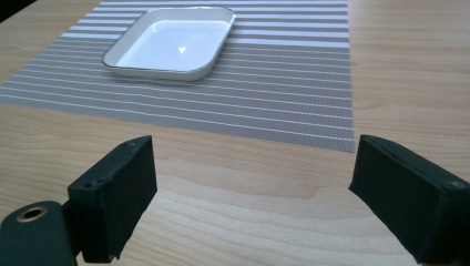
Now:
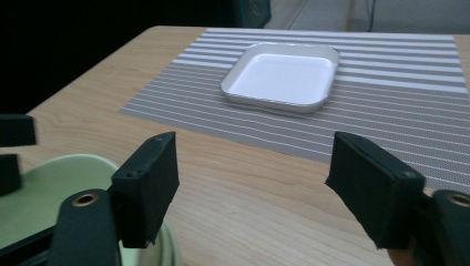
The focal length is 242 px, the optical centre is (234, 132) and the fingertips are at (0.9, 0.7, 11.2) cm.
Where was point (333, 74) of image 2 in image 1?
[224, 37]
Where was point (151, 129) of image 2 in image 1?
[21, 115]
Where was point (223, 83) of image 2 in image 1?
[107, 56]
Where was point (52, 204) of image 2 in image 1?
out of view
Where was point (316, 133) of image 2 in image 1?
[201, 101]
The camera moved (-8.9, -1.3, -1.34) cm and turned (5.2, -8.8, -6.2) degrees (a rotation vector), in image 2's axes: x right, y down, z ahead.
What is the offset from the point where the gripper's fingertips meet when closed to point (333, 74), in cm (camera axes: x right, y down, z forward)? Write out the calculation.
Same point in image 1: (224, 37)
Lens distortion: small
Without the rotation = (224, 37) rotated by (-5.2, 8.8, 6.2) degrees = (270, 62)
Parallax in x = 270 − 333 = -63 px
Pixels from centre = 270 − 234 = 36 px
Depth = (focal length × move right − pixels from centre × move ahead) / parallax = (242 × (-8.9) − 36 × (-1.34)) / (-63) = (-2153.8 − (-48.24)) / (-63) = -2105.56 / (-63) = 33.4 cm
Right of the camera = (x − centre x) × depth / focal length = (333 − 234) × 33.4 / 242 = 13.7 cm
Down from the camera = (y − centre y) × depth / focal length = (74 − 132) × 33.4 / 242 = -8.0 cm
Offset = (right, down, depth) − fingertips = (13.7, -8.0, 33.4) − (0.9, 0.7, 11.2) = (12.8, -8.7, 22.2) cm
Between the fingers? no
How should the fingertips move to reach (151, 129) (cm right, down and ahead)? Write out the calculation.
Same point in image 1: (21, 115)
Lens distortion: small
Without the rotation = (21, 115) rotated by (-5.2, 8.8, 6.2) degrees = (82, 119)
Parallax in x = 82 − 151 = -69 px
Pixels from centre = 82 − 234 = -152 px
Depth = (focal length × move right − pixels from centre × move ahead) / parallax = (242 × (-8.9) − (-152) × (-1.34)) / (-69) = (-2153.8 − 203.68) / (-69) = -2357.48 / (-69) = 34.2 cm
Right of the camera = (x − centre x) × depth / focal length = (151 − 234) × 34.2 / 242 = -11.7 cm
Down from the camera = (y − centre y) × depth / focal length = (129 − 132) × 34.2 / 242 = -0.4 cm
Offset = (right, down, depth) − fingertips = (-11.7, -0.4, 34.2) − (0.9, 0.7, 11.2) = (-12.6, -1.1, 23.0) cm
Between the fingers? no
